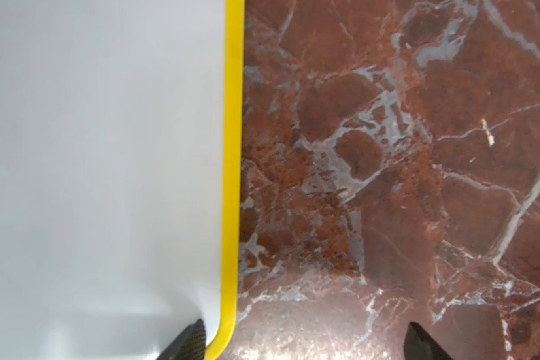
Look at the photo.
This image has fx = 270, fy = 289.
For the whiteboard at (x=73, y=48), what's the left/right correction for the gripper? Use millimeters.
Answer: left by 66
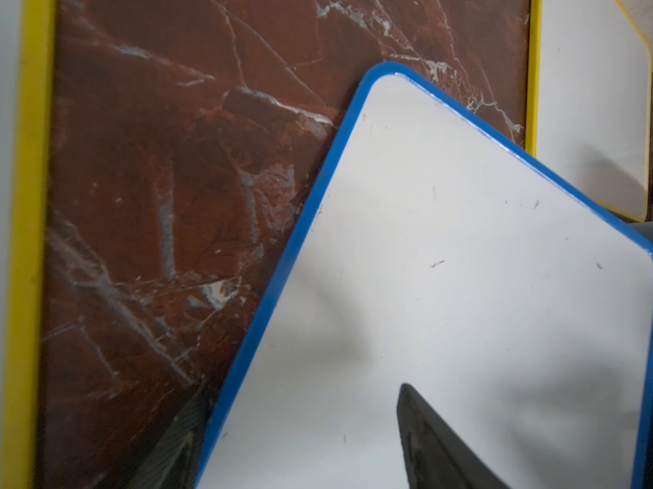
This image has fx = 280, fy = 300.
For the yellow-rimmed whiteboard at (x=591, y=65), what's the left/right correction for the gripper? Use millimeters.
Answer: right by 277
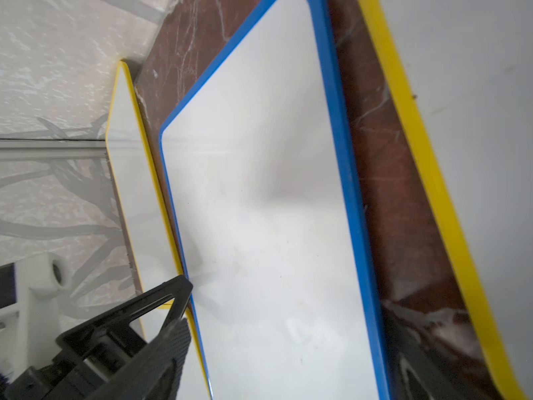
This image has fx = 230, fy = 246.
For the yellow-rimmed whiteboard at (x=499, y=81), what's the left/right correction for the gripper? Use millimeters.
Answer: right by 59
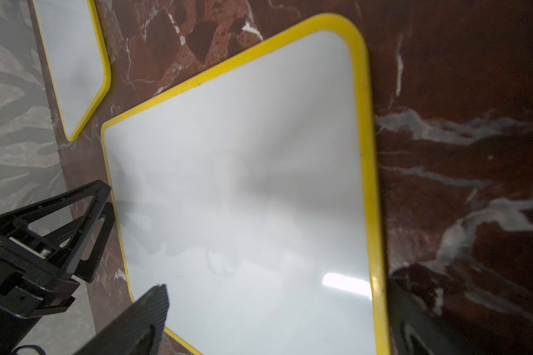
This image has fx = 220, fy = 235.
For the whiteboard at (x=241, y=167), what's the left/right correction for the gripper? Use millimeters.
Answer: left by 22
